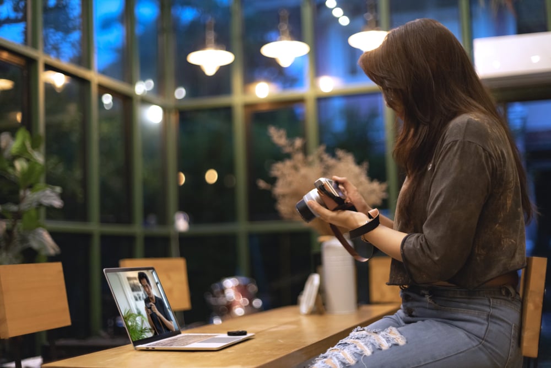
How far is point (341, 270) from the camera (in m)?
3.023
